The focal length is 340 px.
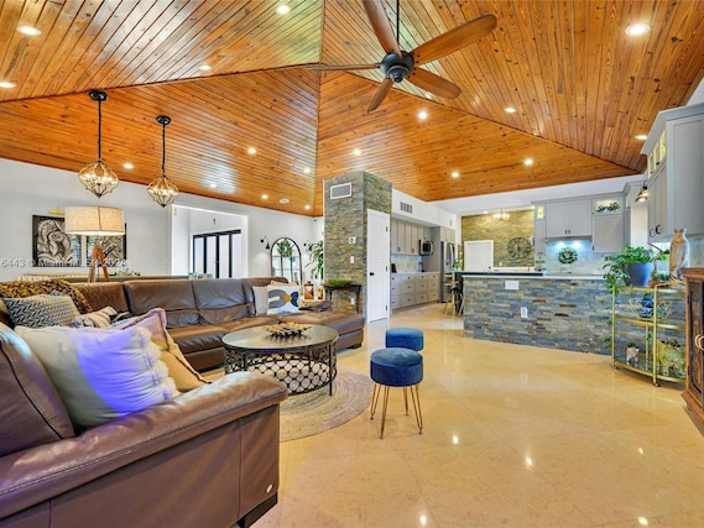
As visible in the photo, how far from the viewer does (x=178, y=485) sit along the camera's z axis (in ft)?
3.79

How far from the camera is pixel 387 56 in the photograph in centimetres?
252

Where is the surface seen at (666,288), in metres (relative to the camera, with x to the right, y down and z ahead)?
(2.77, 0.22, 2.89)

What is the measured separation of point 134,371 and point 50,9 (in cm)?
286

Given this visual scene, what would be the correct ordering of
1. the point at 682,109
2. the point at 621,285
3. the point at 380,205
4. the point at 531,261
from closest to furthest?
1. the point at 682,109
2. the point at 621,285
3. the point at 380,205
4. the point at 531,261

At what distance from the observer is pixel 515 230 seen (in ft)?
30.9

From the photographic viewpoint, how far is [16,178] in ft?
17.9

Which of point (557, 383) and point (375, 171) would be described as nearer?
point (557, 383)

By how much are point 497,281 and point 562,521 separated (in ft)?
11.6

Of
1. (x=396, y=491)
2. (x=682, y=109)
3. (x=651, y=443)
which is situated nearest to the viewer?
(x=396, y=491)

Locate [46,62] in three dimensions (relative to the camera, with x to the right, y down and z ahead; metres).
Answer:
(-2.78, -1.84, 3.20)

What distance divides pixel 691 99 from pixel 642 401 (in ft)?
9.44

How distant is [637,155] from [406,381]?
18.4 ft

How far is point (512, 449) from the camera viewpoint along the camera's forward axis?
6.57 ft

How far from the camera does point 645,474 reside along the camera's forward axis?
174 cm

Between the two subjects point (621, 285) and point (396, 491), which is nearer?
point (396, 491)

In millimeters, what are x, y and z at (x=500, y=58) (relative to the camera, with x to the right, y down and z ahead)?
(1359, -1875, 3044)

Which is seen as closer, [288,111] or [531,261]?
[288,111]

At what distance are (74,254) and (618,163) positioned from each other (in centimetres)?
954

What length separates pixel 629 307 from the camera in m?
3.60

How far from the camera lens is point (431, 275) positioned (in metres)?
9.15

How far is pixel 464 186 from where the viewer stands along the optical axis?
770cm

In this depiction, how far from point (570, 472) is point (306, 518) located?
140 cm
